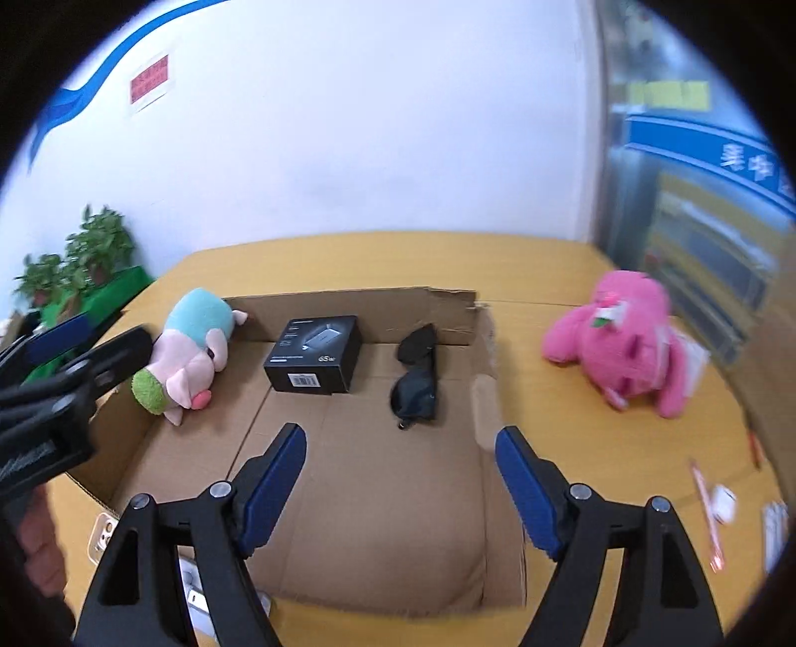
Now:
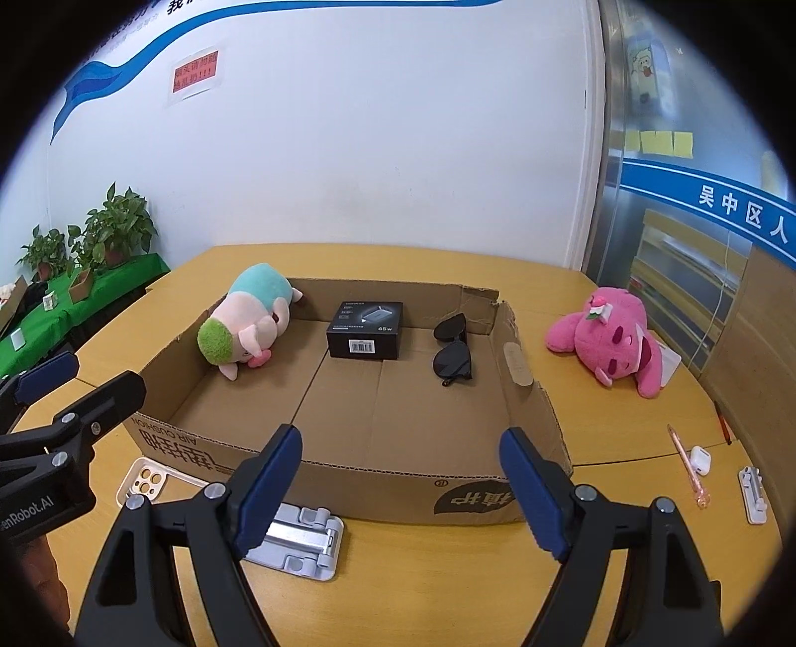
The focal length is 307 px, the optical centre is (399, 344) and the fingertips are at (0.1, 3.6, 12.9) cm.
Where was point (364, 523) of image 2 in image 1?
[293, 604]
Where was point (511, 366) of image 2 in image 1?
[477, 414]
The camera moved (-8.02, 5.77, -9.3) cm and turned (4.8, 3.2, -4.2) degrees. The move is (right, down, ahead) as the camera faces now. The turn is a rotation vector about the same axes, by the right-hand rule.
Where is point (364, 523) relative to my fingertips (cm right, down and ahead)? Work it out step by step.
In image 1: (293, 604)
Lens distortion: too large to triangulate
Depth ~ 24.2 cm
Right of the camera ~ -3.2 cm
Down from the camera ~ 16.1 cm
Offset = (right, down, depth) - fingertips = (-3.2, 16.1, 24.2) - (0.1, 3.6, 12.9) = (-3.3, 12.5, 11.3) cm
Is that point where the fingertips would close? no
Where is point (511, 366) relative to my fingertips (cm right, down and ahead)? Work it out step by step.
In image 1: (477, 414)
Lens distortion: small
With the camera's turn undone = (477, 414) rotated by (-4.8, -3.2, 4.2) degrees = (454, 446)
Disparity in y = 446 - 366 = 80 px
Pixels from centre = 446 - 344 = 102 px
Depth = (focal length * move down - pixels from centre * move ahead) / disparity = (307 * 5.77 - 102 * (-9.3)) / 80 = (1771.39 - (-948.6)) / 80 = 2719.99 / 80 = 34.0 cm
Right of the camera ~ 12.9 cm
Down from the camera ~ 2.5 cm
Offset = (right, down, depth) - fingertips = (12.9, 2.5, 34.0) - (0.1, 3.6, 12.9) = (12.8, -1.1, 21.1) cm
Is that point where the fingertips would close? no
